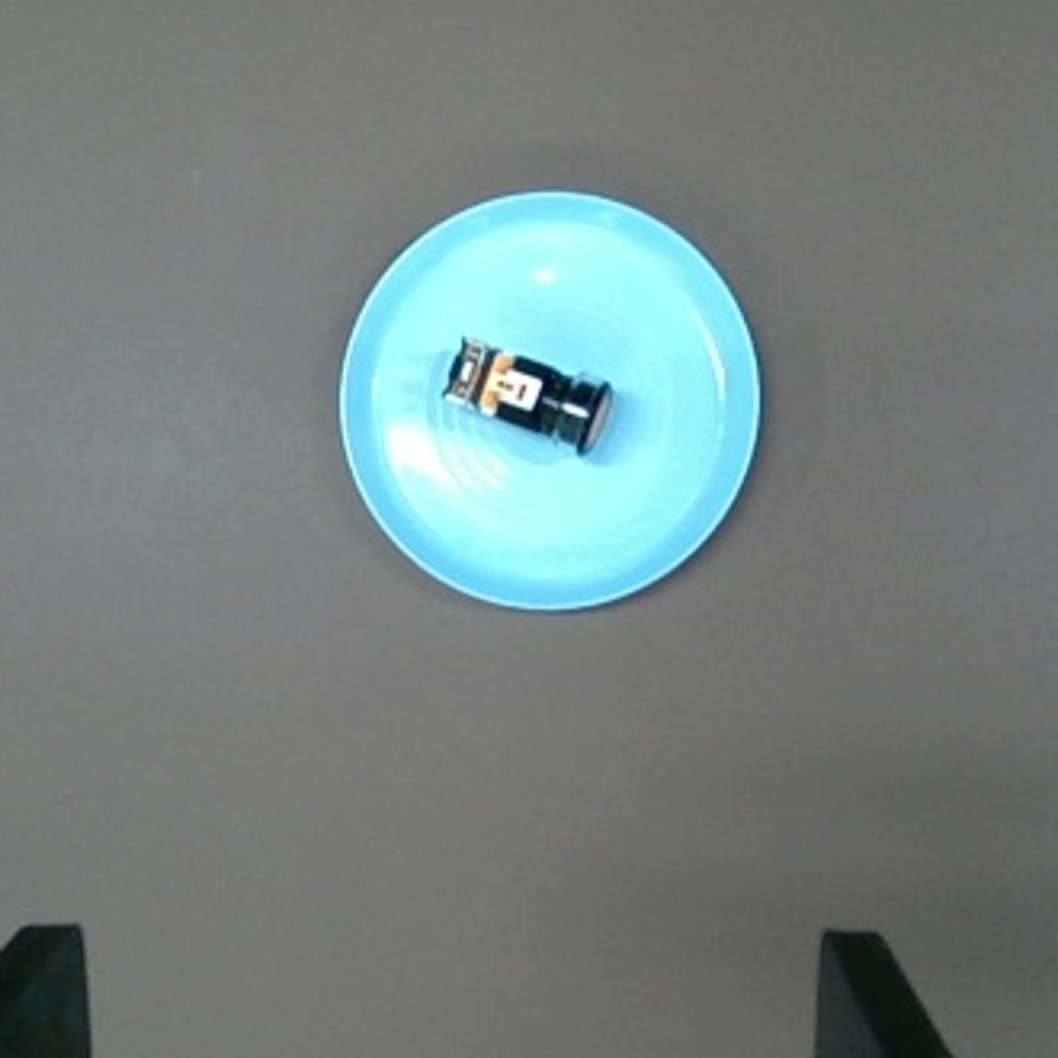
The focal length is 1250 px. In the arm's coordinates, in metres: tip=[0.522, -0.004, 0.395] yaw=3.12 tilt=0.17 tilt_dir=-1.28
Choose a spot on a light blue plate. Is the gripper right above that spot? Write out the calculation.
Light blue plate: at (578, 283)
Going straight down, the gripper lands at: (558, 730)
Gap right in the image: about 0.015 m
Gap up in the image: about 0.202 m
Image right, in the arm's axes = (cos(yaw), sin(yaw)) = (cos(3.12), sin(3.12)) = (-1.000, 0.022)
Image up, in the arm's axes = (-sin(yaw), cos(yaw)) = (-0.022, -1.000)
Move = gap right * image right + gap up * image up = 0.015 * (-1.000, 0.022) + 0.202 * (-0.022, -1.000) = (-0.019, -0.202) m
Target = tip + move = (0.522, -0.004) + (-0.019, -0.202) = (0.503, -0.206) m
Distance to move = sqrt((-0.019)^2 + (-0.202)^2) = 0.203 m
Lined up (within 0.02 m)? 0.203 >= 0.02, so no
